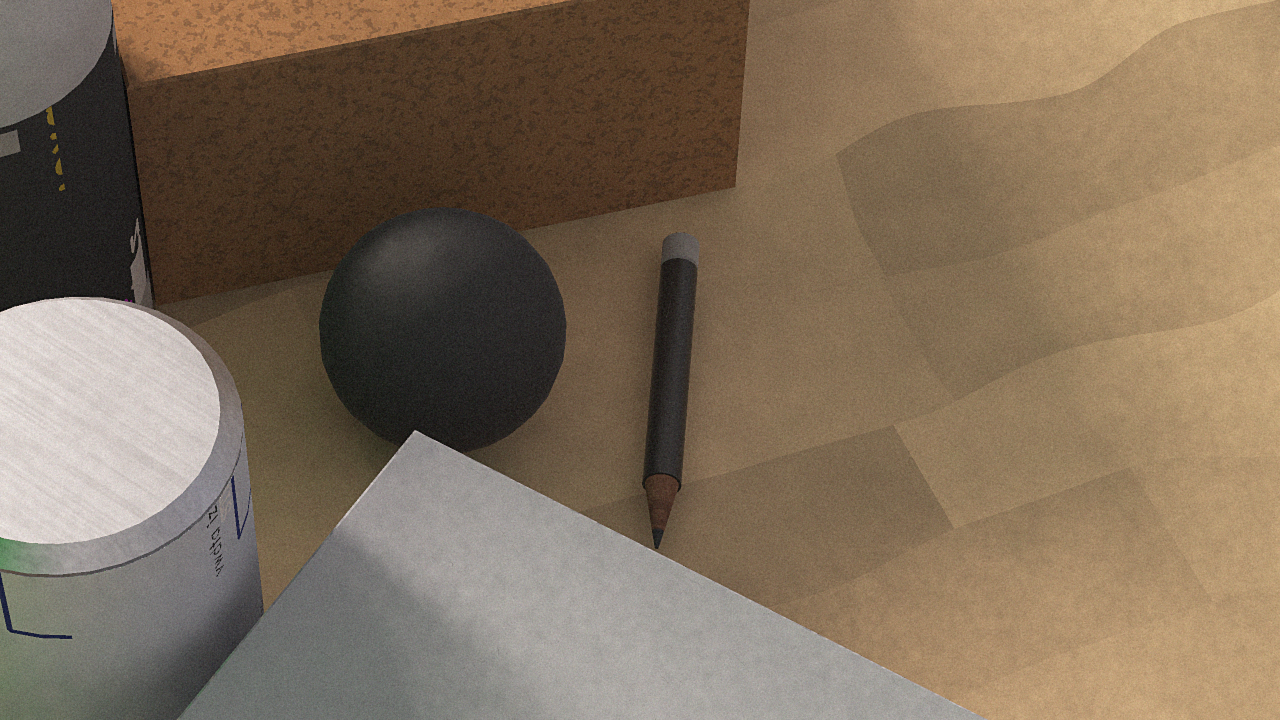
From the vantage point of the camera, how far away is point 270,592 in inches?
28.83

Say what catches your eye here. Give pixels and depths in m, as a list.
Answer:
- pen (670, 378): 0.763 m

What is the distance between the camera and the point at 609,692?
613 mm

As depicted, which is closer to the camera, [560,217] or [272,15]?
[272,15]

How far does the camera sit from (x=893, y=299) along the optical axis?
2.598 feet

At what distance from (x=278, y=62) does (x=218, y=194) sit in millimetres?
43

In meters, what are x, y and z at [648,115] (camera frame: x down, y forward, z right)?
(-0.059, 0.782, 0.002)

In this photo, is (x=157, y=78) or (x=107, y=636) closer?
(x=107, y=636)

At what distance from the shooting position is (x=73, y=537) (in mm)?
591

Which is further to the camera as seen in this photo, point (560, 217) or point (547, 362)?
point (560, 217)

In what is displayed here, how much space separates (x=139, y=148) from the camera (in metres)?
0.739

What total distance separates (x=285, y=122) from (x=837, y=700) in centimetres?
21.5

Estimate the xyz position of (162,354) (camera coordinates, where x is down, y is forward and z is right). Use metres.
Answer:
(-0.001, 0.618, -0.091)

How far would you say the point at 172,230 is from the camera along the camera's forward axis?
30.06 inches

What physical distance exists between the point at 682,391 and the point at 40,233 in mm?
154

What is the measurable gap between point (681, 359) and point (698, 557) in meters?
0.052

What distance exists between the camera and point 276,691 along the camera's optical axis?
2.003ft

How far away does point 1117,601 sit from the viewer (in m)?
0.738
